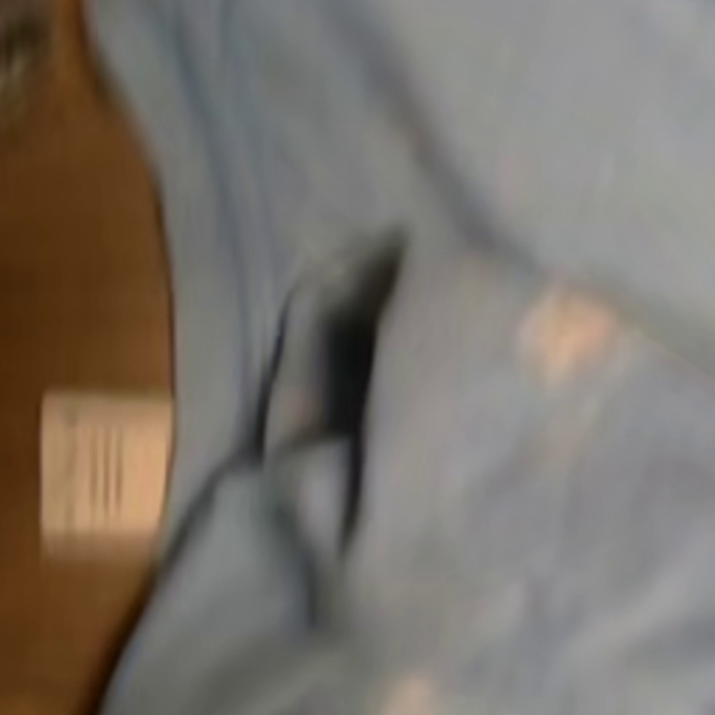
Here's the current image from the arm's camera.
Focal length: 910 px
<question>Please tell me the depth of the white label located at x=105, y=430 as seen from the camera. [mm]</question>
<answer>Approximately 175 mm</answer>
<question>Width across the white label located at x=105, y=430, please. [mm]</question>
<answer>Approximately 23 mm</answer>
